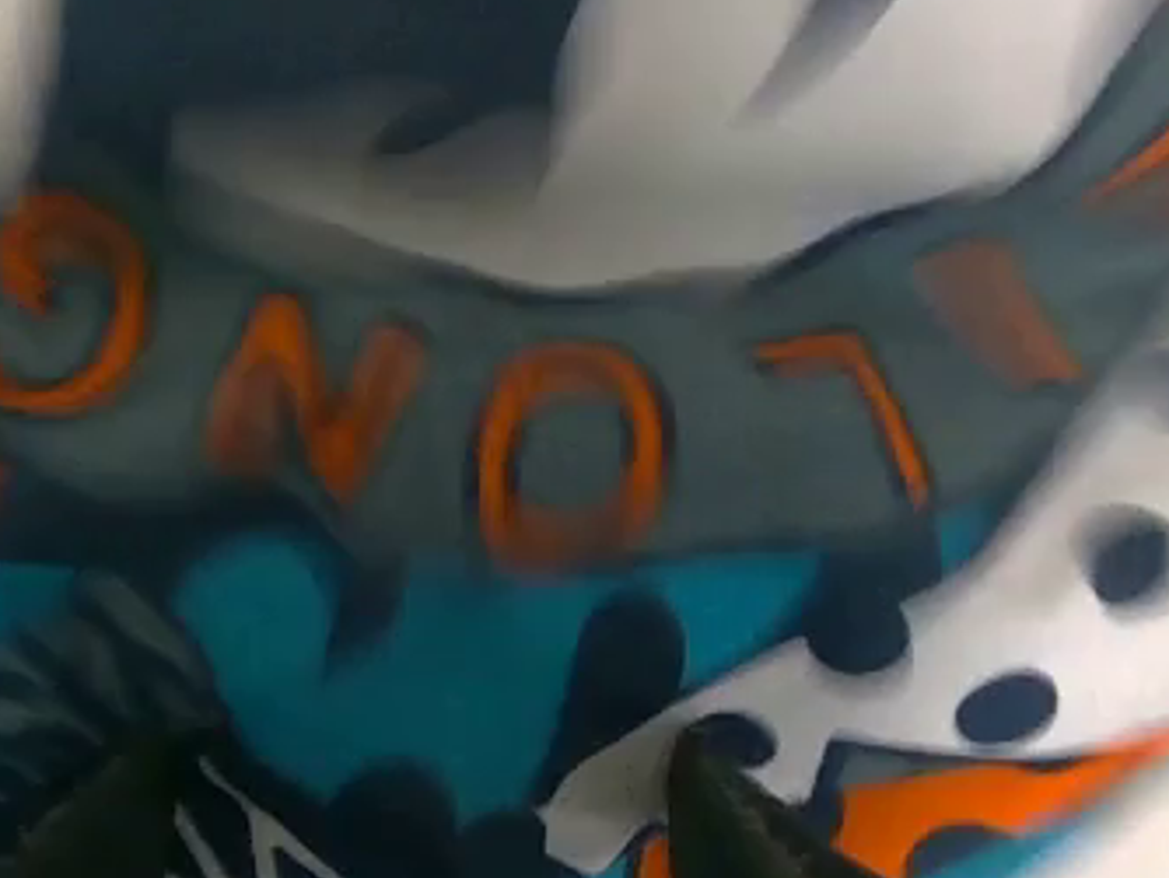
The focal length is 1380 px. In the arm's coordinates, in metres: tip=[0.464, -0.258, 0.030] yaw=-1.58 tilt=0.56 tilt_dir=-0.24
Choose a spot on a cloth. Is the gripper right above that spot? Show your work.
Cloth: pixel (873, 264)
Going straight down, the gripper lands at: (409, 754)
Gap right in the picture ~ 0.046 m
Gap up in the picture ~ 0.051 m
Picture right, in the arm's axes = (cos(yaw), sin(yaw)) = (cos(-1.58), sin(-1.58)) = (-0.009, -1.000)
Picture up, in the arm's axes = (-sin(yaw), cos(yaw)) = (1.000, -0.009)
Move = gap right * picture right + gap up * picture up = 0.046 * (-0.009, -1.000) + 0.051 * (1.000, -0.009) = (0.051, -0.046) m
Goal = tip + move = (0.464, -0.258) + (0.051, -0.046) = (0.515, -0.304) m
Length of the move = sqrt(0.051**2 + (-0.046)**2) = 0.069 m
Lined up (within 0.02 m)? 0.069 >= 0.02, so no
